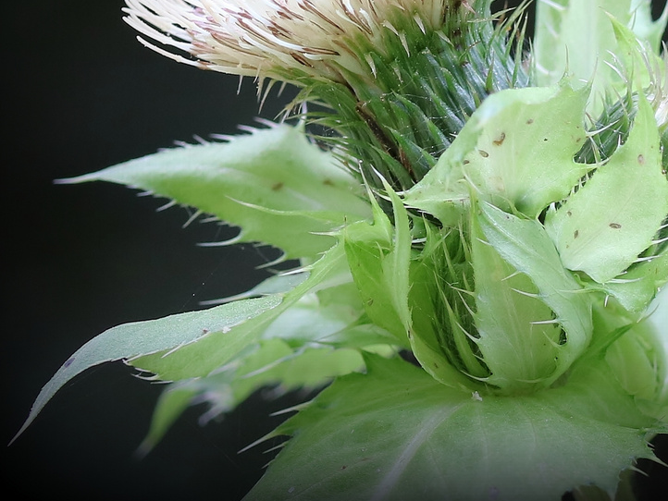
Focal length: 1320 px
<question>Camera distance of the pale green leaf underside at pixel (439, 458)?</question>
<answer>8.1 centimetres</answer>
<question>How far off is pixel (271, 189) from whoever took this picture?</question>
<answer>10.3 centimetres</answer>
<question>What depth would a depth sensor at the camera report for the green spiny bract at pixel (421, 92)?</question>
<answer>9.2 centimetres</answer>
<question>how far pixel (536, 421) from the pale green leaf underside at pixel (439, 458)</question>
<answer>0.7 centimetres</answer>
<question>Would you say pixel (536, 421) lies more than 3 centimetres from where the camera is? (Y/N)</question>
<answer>Y</answer>
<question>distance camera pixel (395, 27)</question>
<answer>9.3 centimetres</answer>
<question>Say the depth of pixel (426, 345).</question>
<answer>8.9 centimetres</answer>
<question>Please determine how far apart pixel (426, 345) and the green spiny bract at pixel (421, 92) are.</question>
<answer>1.7 centimetres</answer>
